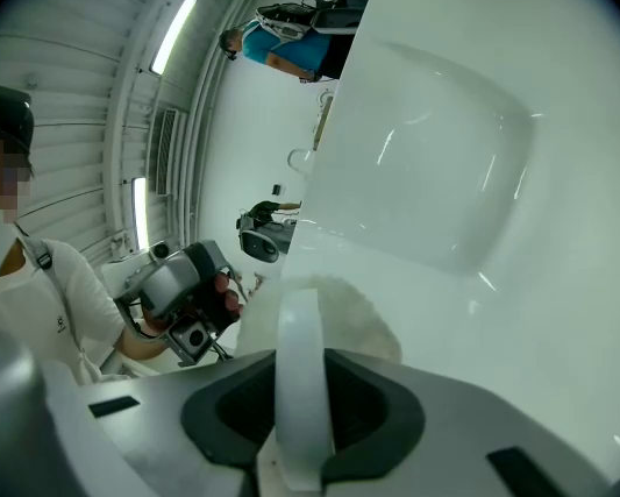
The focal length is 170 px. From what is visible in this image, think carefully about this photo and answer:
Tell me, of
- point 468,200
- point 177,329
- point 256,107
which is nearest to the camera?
point 177,329

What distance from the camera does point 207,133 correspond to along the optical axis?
2329 millimetres

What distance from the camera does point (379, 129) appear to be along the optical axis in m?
0.396

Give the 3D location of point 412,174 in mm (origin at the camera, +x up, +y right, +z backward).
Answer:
(189, 254, -393)

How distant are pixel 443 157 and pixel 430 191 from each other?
93 millimetres

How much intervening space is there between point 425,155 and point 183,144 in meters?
3.013

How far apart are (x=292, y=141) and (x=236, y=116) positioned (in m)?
0.986

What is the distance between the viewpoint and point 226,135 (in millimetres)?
2409

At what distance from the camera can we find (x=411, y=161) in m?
0.387

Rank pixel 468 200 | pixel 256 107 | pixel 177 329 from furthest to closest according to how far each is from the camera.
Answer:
pixel 256 107 → pixel 468 200 → pixel 177 329

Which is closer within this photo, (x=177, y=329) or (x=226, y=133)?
(x=177, y=329)

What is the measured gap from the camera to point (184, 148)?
2088 mm

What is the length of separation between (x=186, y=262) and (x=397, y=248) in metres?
0.458

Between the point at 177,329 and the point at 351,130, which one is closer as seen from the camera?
the point at 177,329

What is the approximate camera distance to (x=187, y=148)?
211.6 cm

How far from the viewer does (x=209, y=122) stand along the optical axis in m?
2.315

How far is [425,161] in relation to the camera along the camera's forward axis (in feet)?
1.226

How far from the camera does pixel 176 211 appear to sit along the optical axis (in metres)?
2.425

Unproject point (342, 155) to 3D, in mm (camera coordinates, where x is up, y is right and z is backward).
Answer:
(252, 88, -448)

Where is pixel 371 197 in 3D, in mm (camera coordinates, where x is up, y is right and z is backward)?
(136, 161, -444)

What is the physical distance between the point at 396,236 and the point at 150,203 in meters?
3.084

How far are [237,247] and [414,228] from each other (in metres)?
3.106
